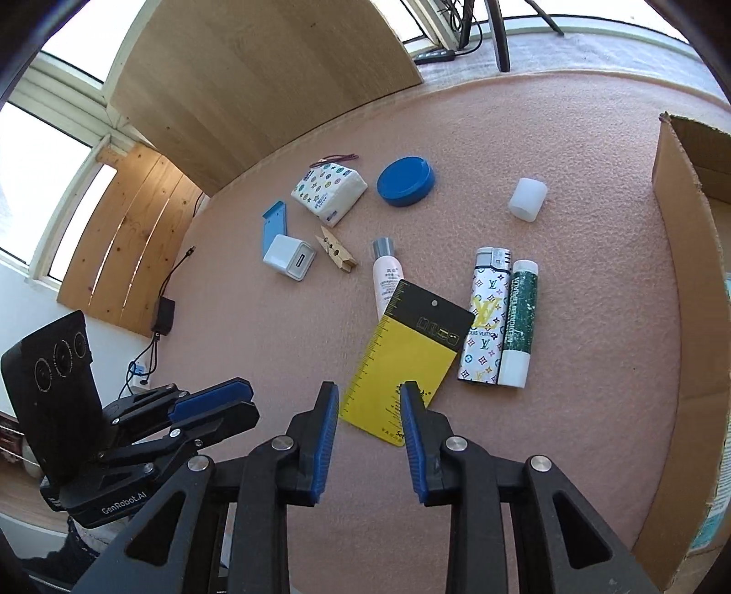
The white bottle located at <387, 278> sits 18.3 cm from the camera.
The camera sees the green tube located at <519, 322> at a depth of 13.2 cm.
The estimated depth of the patterned lighter located at <487, 315> from the camera is 14.7 cm.
Measured in 3D, the distance from the tissue pack located at <328, 187> to the green tube located at <519, 322> is 19.7 cm.
Along the camera's viewing axis, the tissue pack located at <328, 187> is 23.7 cm out.
